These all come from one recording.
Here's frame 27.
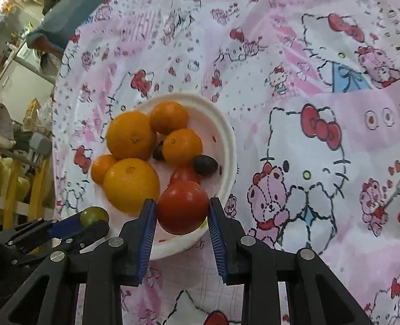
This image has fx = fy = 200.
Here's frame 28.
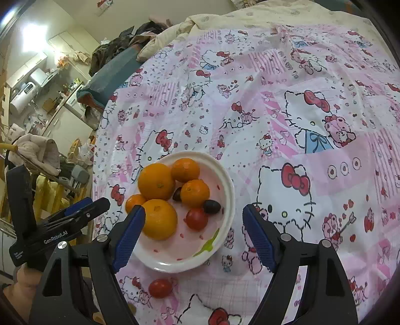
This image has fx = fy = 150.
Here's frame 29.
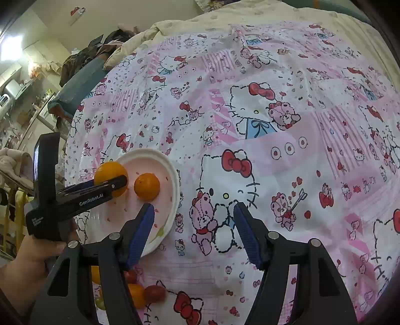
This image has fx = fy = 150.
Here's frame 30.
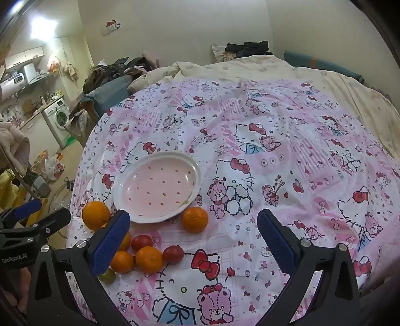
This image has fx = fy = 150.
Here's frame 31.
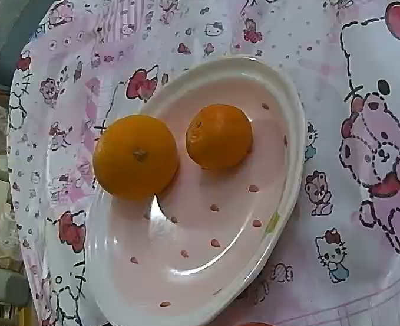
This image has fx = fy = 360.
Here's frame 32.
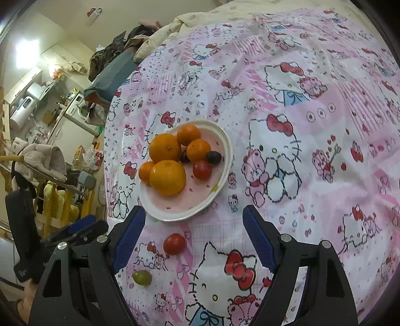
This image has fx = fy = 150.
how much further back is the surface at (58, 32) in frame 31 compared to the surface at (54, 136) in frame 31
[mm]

77

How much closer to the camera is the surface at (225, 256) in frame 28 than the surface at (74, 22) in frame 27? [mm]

185

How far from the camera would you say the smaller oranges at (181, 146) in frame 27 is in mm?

196

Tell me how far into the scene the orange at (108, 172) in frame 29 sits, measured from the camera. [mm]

229

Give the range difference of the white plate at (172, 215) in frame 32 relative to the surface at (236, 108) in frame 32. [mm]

-45

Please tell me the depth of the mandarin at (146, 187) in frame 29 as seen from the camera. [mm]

226

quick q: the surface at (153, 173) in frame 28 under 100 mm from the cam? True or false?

False.

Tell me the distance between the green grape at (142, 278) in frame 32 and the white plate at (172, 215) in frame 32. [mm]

127

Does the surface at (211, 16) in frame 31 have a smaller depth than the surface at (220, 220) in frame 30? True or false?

False.

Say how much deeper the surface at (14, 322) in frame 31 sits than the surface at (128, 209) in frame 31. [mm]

982

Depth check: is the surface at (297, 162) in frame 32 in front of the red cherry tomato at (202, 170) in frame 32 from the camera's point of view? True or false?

True.

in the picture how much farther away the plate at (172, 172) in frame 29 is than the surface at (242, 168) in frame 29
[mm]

31

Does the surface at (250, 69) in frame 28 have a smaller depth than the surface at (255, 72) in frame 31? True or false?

False.

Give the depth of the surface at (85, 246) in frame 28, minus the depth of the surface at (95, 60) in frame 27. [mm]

-297

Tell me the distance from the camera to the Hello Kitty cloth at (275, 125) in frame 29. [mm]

204

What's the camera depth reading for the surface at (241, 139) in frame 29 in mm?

216

